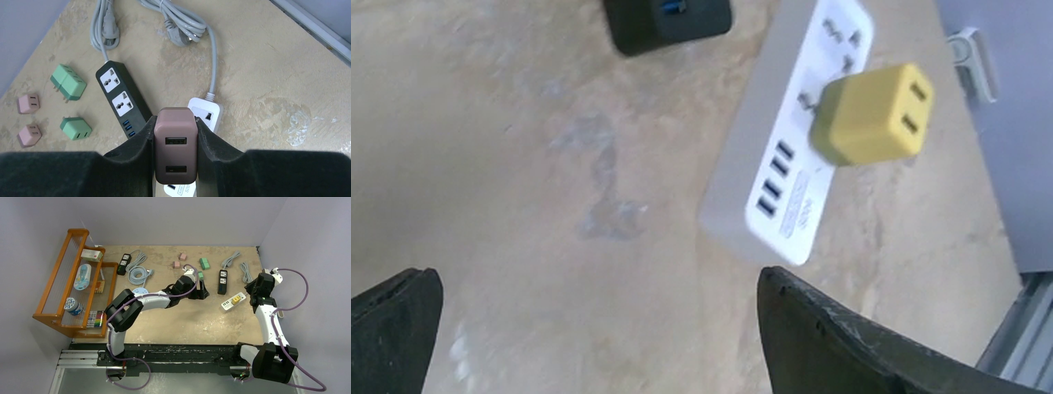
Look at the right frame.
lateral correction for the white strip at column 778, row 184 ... 3.1 inches to the right
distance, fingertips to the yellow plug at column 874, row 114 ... 6.9 inches
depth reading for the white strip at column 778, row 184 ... 10.8 inches
